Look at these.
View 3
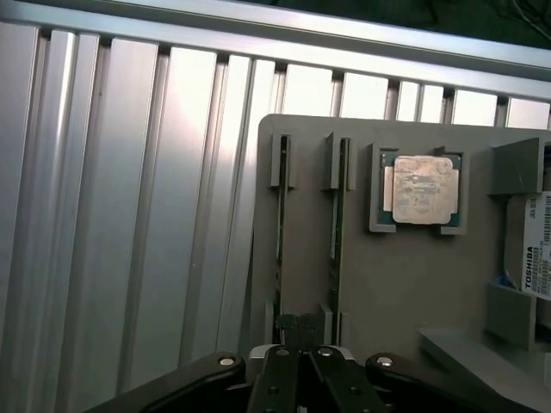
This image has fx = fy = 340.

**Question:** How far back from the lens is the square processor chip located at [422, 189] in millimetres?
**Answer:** Depth: 215 mm.

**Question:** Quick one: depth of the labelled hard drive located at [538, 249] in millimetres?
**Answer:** 197 mm or so.

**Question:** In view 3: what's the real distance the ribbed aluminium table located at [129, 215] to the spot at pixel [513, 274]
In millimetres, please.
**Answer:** Around 254 mm, point to point.

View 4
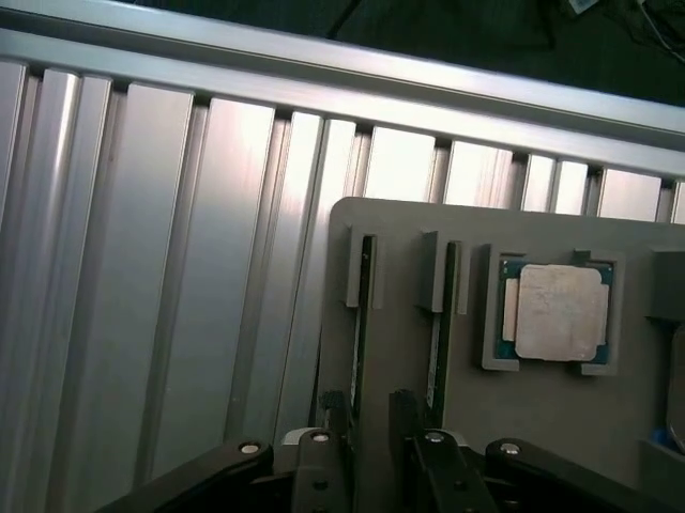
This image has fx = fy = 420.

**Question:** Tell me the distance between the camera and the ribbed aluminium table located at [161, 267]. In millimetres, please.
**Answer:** 201 mm.

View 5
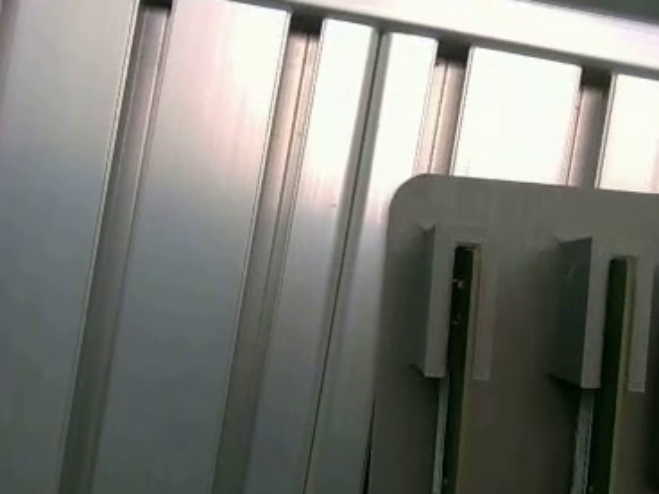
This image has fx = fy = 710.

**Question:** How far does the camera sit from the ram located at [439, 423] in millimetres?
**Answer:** 169 mm.

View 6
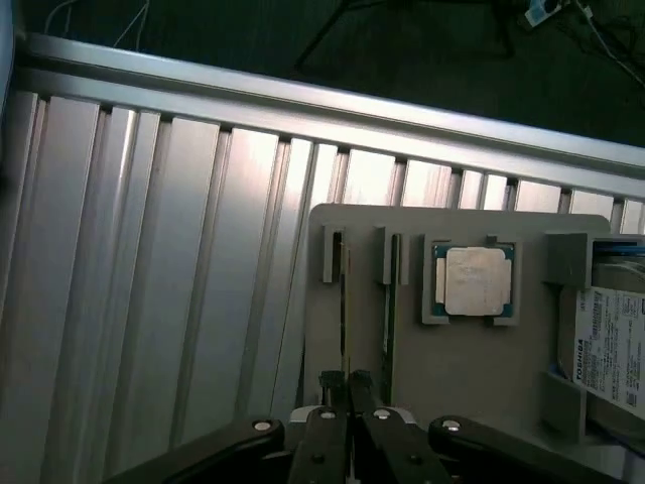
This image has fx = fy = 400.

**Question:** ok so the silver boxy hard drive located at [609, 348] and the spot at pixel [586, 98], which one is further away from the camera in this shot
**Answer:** The farther one is the spot at pixel [586, 98].

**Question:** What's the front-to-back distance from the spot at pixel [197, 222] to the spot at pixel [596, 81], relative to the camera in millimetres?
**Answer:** 879 mm behind.

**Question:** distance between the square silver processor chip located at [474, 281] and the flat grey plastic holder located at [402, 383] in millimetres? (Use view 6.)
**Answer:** It comes to 82 mm.

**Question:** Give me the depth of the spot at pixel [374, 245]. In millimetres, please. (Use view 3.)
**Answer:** About 226 mm from the camera.

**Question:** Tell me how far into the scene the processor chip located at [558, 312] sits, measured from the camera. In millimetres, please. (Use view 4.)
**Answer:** Around 189 mm.

